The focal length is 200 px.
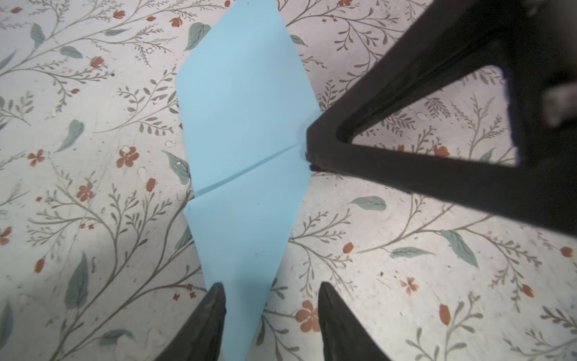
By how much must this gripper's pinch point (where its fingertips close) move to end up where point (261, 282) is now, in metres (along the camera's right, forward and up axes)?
(-0.006, 0.039, -0.013)

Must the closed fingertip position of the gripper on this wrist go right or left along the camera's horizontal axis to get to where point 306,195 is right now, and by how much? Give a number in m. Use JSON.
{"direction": "right", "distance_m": 0.026}

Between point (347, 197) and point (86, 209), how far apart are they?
0.619 feet

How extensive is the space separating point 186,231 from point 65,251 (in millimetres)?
81

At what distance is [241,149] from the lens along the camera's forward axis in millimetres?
153

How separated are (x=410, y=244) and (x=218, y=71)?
19.2 centimetres

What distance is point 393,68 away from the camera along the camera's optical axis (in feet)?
0.196

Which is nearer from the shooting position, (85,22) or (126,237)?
(126,237)

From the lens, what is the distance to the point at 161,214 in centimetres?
14.4

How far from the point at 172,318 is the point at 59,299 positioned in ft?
0.242

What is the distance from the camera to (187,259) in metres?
0.136

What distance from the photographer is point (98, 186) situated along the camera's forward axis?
14.8cm

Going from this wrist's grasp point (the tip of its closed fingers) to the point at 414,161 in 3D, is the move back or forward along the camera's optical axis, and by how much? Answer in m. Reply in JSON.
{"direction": "back", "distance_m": 0.040}

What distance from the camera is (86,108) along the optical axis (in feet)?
0.542

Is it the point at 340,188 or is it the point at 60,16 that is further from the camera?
the point at 60,16

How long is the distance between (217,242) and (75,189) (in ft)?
0.366

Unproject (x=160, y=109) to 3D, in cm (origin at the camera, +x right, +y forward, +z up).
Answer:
(-9.1, 16.6, 5.3)

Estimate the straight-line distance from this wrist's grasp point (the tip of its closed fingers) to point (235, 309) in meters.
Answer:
0.049

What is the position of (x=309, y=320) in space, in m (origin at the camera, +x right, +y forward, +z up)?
(0.025, 0.128, -0.085)

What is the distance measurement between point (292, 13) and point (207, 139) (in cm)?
14.6

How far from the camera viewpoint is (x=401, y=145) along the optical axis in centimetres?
16.2

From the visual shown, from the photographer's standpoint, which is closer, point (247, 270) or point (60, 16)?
point (247, 270)

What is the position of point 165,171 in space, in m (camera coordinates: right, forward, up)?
(-0.080, 0.152, 0.005)

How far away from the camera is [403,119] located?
0.551 ft

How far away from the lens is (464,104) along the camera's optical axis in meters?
0.173
